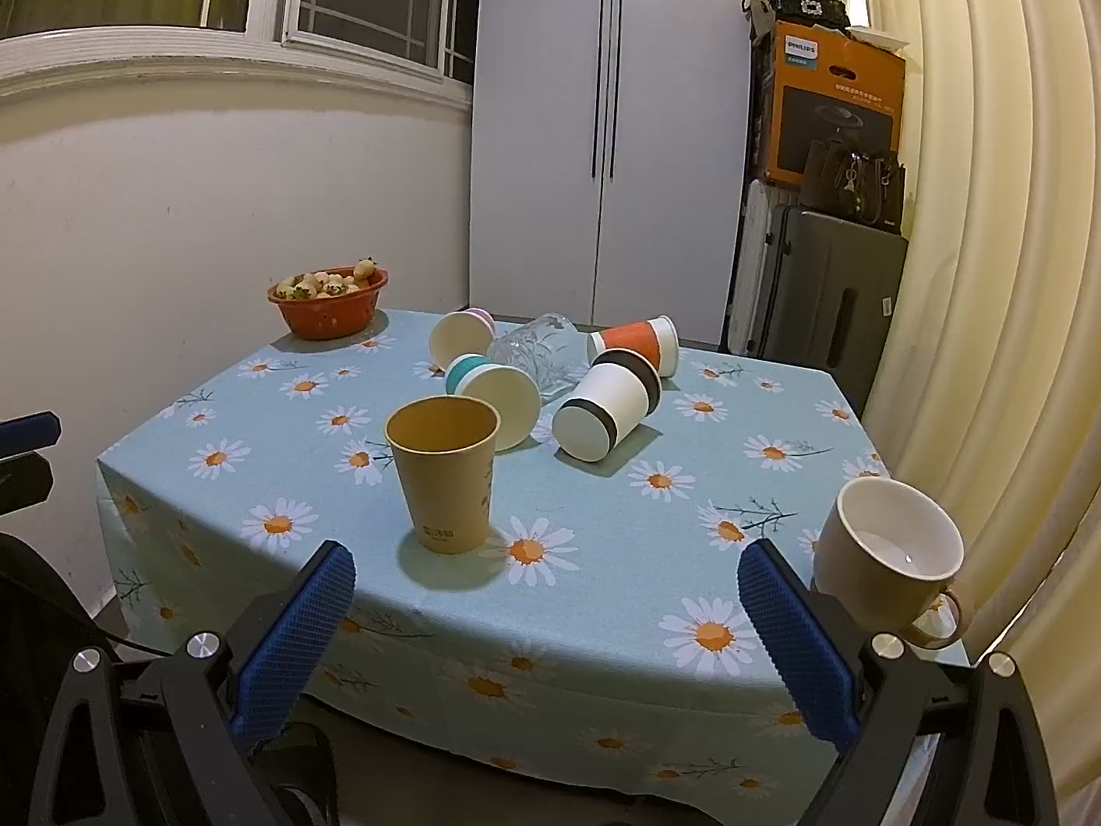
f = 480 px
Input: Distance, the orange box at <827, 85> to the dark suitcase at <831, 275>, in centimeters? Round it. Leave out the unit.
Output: 61
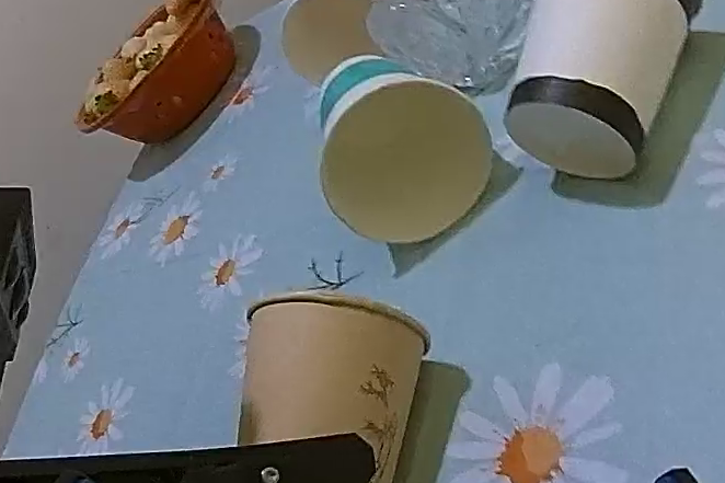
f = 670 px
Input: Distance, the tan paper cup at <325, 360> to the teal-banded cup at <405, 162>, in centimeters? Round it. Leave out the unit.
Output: 10
